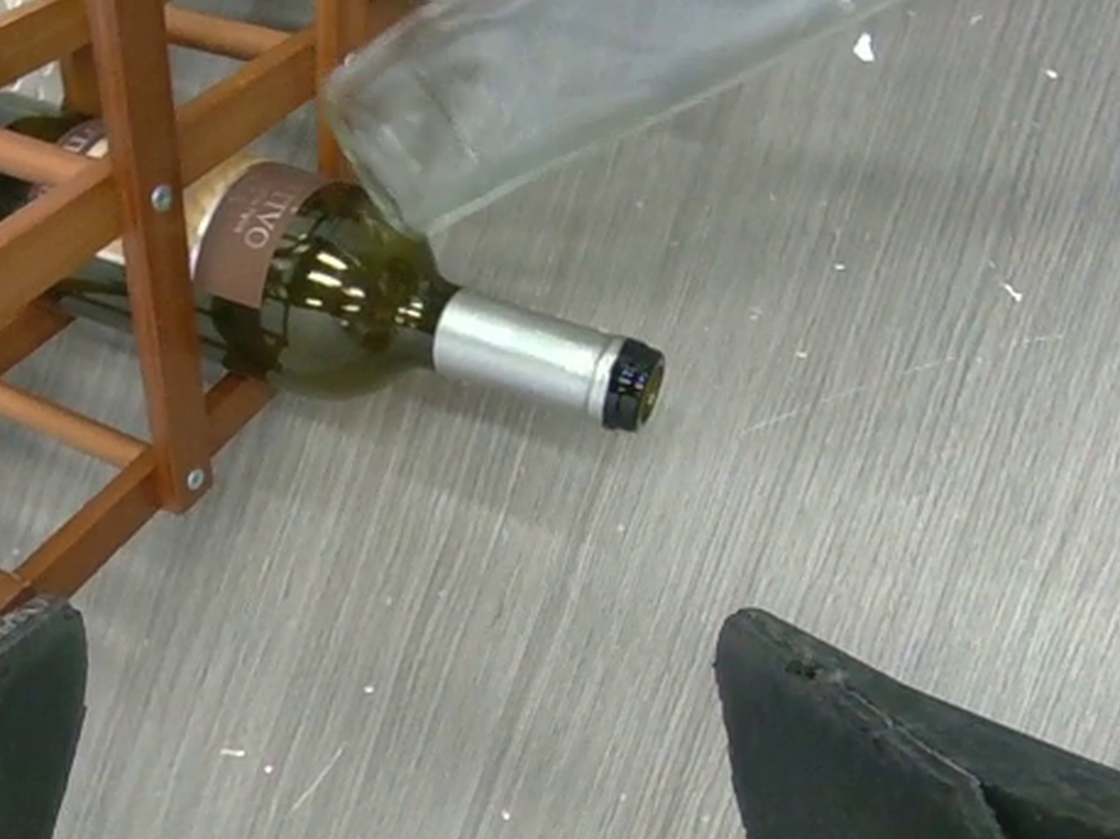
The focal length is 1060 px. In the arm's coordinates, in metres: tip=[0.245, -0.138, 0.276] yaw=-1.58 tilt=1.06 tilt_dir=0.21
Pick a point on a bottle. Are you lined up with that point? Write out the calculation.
Bottle: at (333, 309)
Going straight down, the gripper lands at: (664, 644)
Error right in the image ≈ -0.086 m
Error up in the image ≈ 0.105 m
Image right, in the arm's axes = (cos(yaw), sin(yaw)) = (cos(-1.58), sin(-1.58)) = (-0.009, -1.000)
Image up, in the arm's axes = (-sin(yaw), cos(yaw)) = (1.000, -0.009)
Move = error right * image right + error up * image up = -0.086 * (-0.009, -1.000) + 0.105 * (1.000, -0.009) = (0.106, 0.085) m
New position = tip + move = (0.245, -0.138) + (0.106, 0.085) = (0.351, -0.053) m
Length of the move = sqrt(0.106^2 + 0.085^2) = 0.136 m
Lined up (within 0.02 m)? 0.136 >= 0.02, so no
